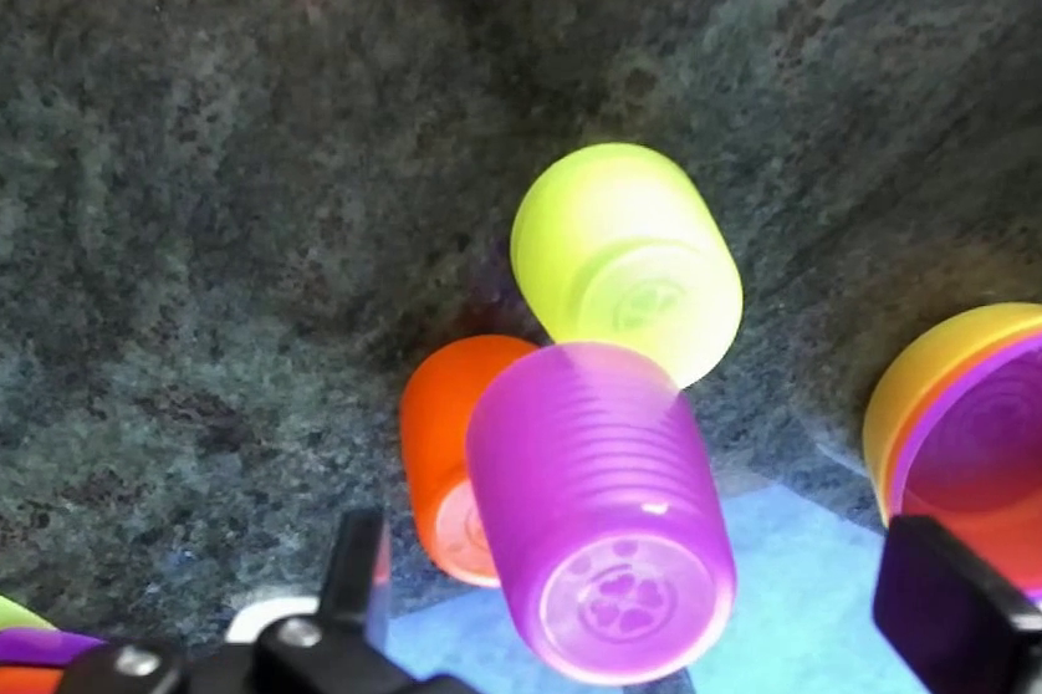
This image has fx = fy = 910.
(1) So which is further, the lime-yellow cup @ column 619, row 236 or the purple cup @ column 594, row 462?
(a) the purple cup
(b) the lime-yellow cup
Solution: (b) the lime-yellow cup
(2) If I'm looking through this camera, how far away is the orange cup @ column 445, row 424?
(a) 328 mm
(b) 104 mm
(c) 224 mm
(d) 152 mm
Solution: (a) 328 mm
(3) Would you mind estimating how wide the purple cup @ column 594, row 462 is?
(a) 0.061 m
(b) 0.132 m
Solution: (a) 0.061 m
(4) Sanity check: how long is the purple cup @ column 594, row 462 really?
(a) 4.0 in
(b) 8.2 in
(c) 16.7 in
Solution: (a) 4.0 in
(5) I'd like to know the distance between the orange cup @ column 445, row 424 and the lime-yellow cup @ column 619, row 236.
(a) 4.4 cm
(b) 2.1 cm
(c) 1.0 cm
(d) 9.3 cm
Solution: (d) 9.3 cm
